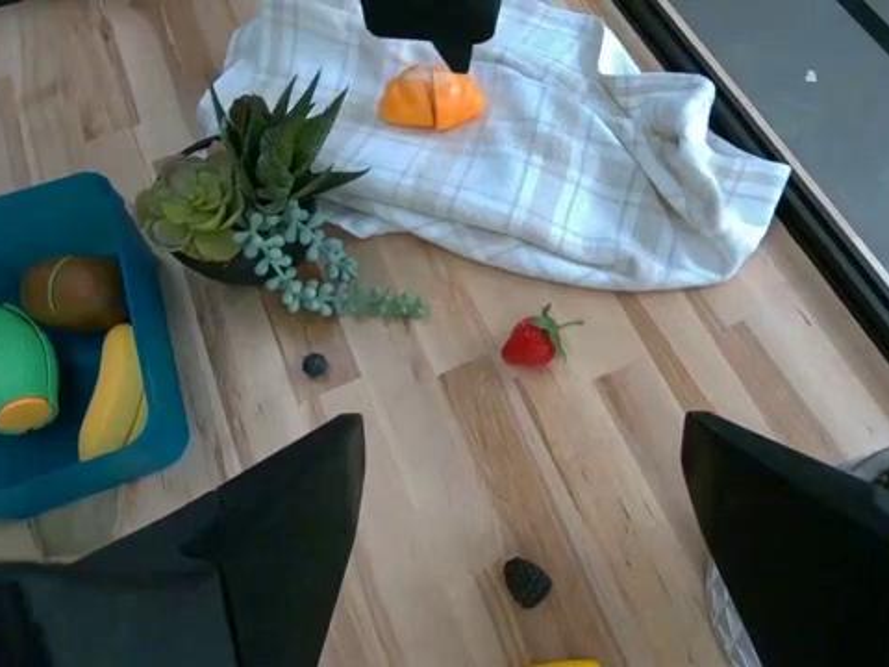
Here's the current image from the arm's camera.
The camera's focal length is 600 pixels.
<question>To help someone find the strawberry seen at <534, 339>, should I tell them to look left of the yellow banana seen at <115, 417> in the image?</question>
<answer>no</answer>
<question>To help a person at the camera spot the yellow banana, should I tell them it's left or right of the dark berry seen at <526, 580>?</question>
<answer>left</answer>
